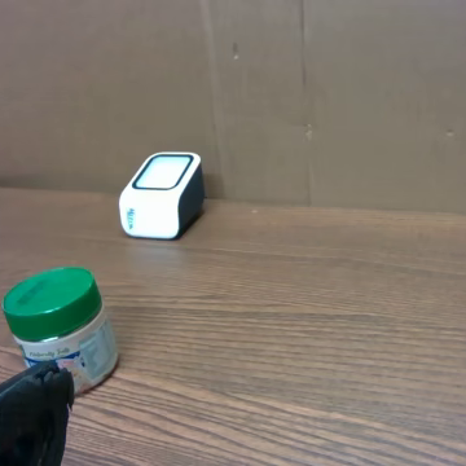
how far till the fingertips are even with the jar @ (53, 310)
I'd say 6.9 in.
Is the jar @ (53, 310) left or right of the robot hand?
Confirmed: left.
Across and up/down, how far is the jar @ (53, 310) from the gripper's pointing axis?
Move the gripper 6.6 in left and 4.1 in down.
